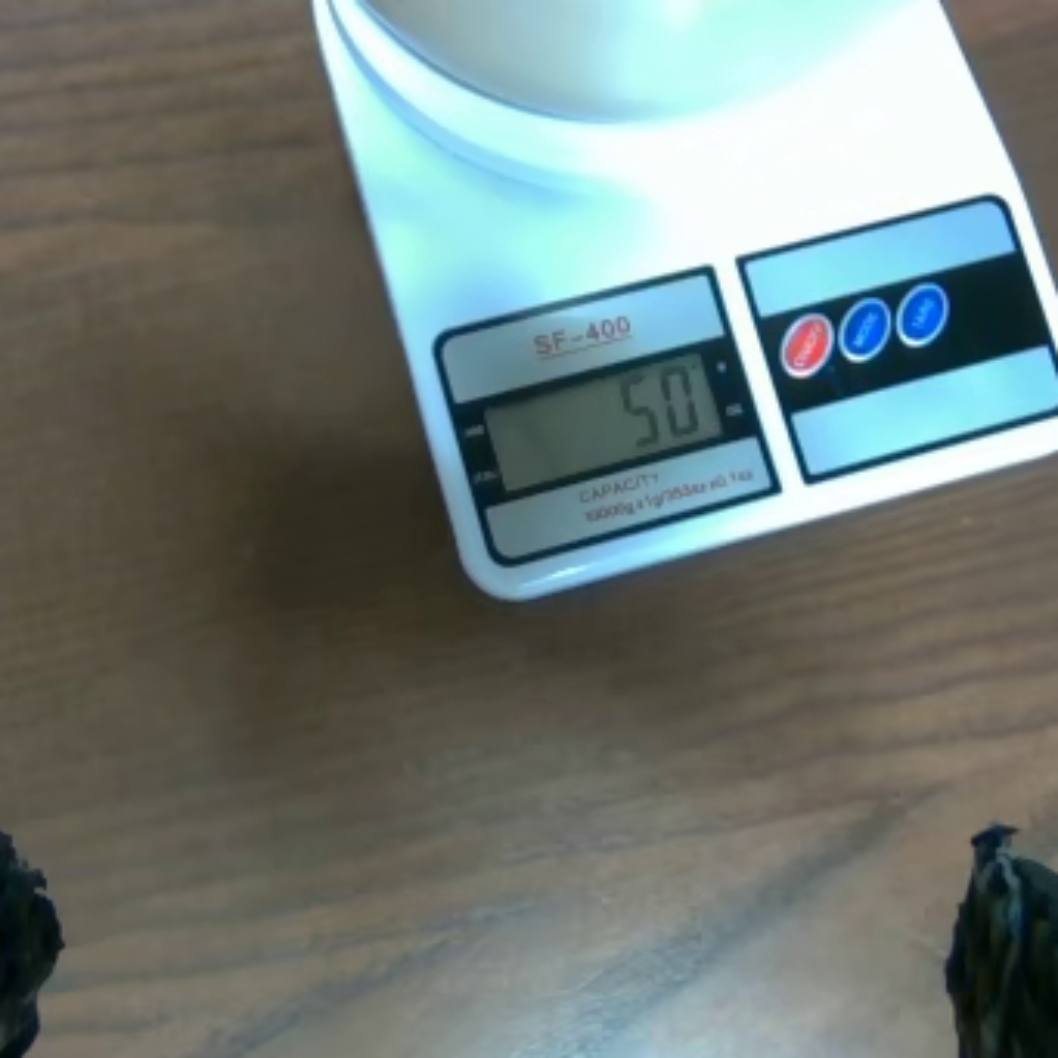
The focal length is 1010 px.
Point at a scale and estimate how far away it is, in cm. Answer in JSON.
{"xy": [733, 324], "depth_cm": 23.0}
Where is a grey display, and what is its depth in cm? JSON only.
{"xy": [637, 414], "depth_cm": 22.7}
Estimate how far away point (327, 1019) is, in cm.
21.5
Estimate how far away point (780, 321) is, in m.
0.231
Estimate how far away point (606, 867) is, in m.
0.222
